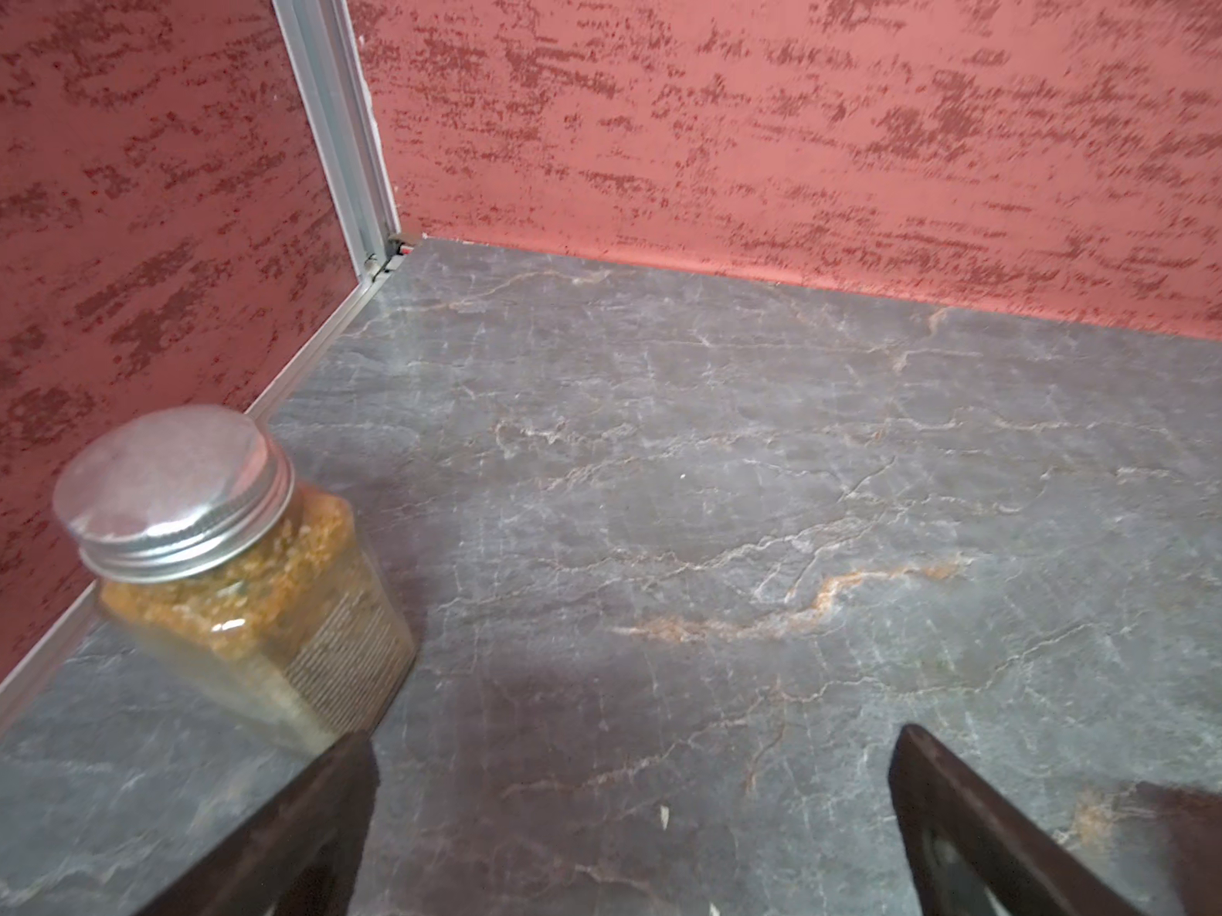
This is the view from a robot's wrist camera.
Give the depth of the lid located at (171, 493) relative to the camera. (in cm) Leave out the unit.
11.7
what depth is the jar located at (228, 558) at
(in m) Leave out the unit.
0.122
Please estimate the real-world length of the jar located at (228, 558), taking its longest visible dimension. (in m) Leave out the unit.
0.118
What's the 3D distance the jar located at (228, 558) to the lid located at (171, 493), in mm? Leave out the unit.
18
